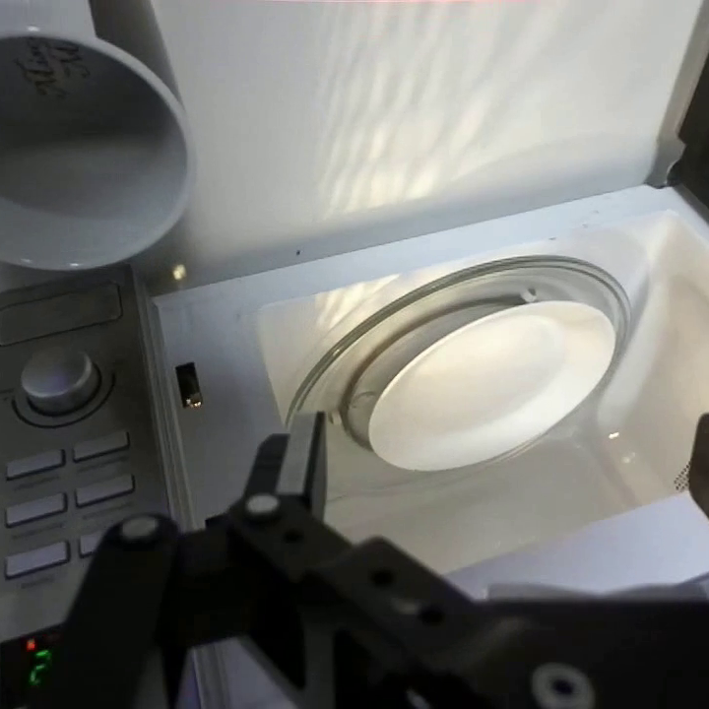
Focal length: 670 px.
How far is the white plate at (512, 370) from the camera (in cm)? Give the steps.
True size ≈ 18.8 cm
Opposite edges: (371, 446), (612, 325)
Apparent size = √((612 - 371)² + (446 - 325)²) = 270 px
Distance = focal length · true size / apparent size = 670 · 18.8 / 270 = 46.7 cm
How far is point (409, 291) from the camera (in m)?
0.41
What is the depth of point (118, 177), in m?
0.26
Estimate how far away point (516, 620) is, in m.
0.08
